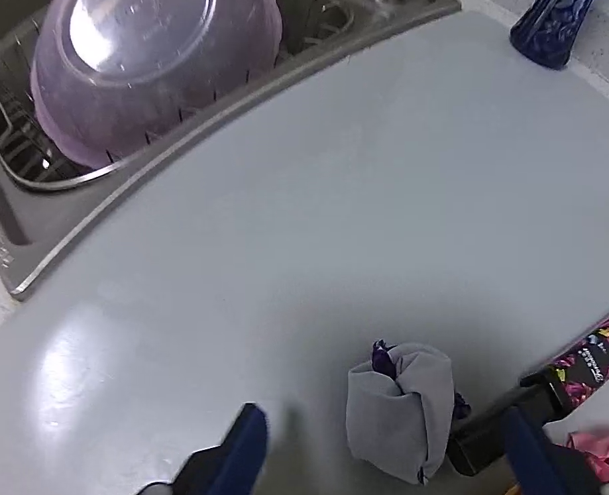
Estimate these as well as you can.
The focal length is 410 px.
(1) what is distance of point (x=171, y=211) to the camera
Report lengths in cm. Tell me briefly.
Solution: Relative to the camera, point (x=171, y=211) sits at a depth of 18.5cm.
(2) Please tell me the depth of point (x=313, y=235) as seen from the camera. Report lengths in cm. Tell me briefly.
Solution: The distance from the camera to point (x=313, y=235) is 18.0cm.
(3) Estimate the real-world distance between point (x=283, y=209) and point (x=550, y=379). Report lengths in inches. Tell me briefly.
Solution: From point (x=283, y=209) to point (x=550, y=379) it is 5.3in.
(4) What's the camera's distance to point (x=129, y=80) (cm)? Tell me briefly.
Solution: In camera coordinates, point (x=129, y=80) has a depth of 21.9cm.
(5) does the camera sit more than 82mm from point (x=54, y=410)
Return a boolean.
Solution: True
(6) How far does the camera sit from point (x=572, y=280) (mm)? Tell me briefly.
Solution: Point (x=572, y=280) is at a depth of 173mm.
